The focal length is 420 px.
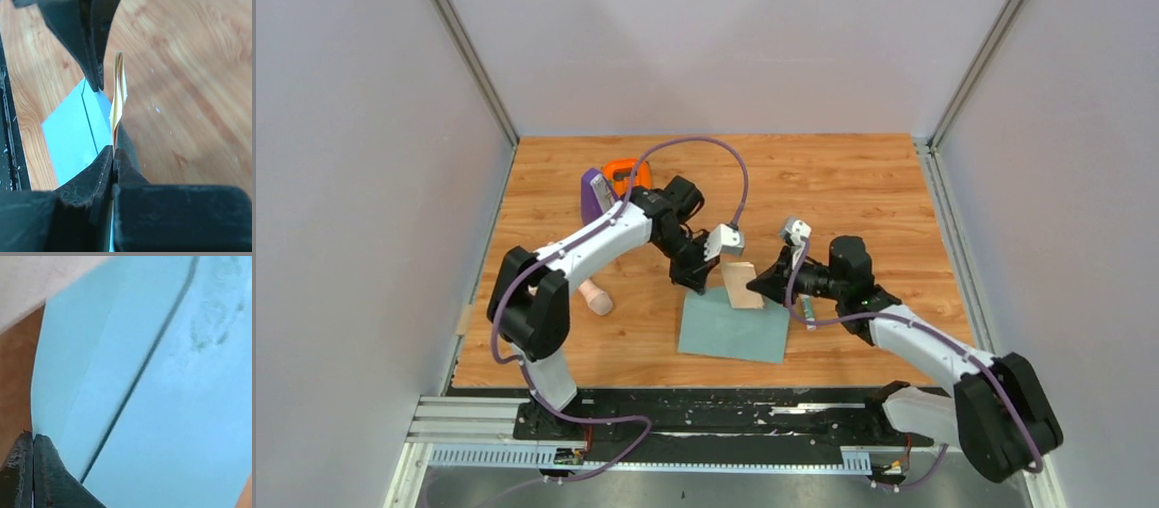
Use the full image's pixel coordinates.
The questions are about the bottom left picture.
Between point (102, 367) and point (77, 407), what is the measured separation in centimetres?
2.0

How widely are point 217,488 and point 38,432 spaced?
11.2cm

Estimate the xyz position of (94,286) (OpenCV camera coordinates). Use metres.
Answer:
(-0.013, -0.038, 0.167)

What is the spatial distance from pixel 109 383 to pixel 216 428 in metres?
0.069

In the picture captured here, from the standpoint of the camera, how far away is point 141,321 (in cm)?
18.2

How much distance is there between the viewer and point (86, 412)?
18.3 centimetres

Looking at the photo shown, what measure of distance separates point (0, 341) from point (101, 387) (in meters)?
0.049

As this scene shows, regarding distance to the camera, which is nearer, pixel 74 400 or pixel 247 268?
pixel 74 400

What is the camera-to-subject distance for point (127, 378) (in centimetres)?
18.7

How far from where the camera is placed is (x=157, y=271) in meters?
0.179

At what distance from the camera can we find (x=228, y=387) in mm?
217

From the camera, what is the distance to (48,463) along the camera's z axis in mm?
111

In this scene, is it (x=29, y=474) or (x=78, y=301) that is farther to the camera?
(x=78, y=301)

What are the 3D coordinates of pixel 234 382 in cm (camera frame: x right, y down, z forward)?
(5.1, 0.0, 21.8)

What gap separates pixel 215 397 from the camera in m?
0.215

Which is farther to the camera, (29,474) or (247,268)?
(247,268)

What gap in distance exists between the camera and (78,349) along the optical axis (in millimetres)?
172

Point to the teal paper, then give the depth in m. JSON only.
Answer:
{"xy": [200, 353], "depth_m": 0.202}
